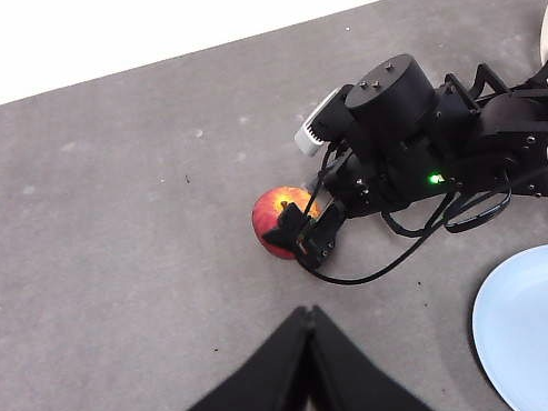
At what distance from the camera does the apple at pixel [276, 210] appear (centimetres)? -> ~51.9 cm
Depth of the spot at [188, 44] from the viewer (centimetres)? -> ~84.4 cm
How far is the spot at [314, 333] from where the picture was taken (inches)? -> ~4.3 in
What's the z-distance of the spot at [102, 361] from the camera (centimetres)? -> ~52.1 cm
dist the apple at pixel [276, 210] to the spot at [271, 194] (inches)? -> ~1.0 in
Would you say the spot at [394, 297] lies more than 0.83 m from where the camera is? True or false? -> false
